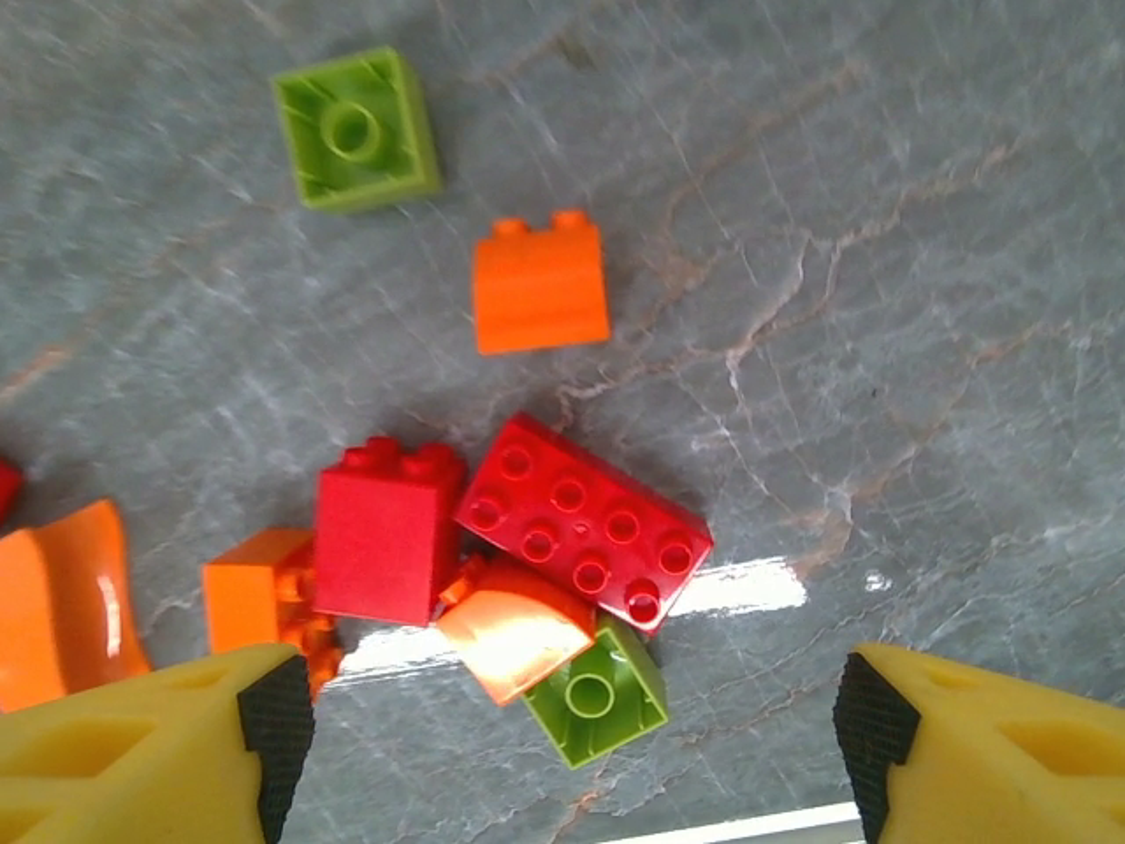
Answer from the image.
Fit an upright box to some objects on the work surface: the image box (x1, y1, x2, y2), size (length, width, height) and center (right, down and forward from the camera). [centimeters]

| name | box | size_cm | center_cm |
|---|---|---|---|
| green toy brick | [272, 47, 441, 213] | [3.5, 3.5, 2.4] | [-5.0, -7.3, 17.8] |
| orange curved toy block | [436, 557, 596, 707] | [3.3, 3.2, 3.2] | [-1.1, 4.9, 19.0] |
| red toy brick | [315, 436, 466, 626] | [4.4, 3.3, 3.1] | [-4.5, 2.7, 19.0] |

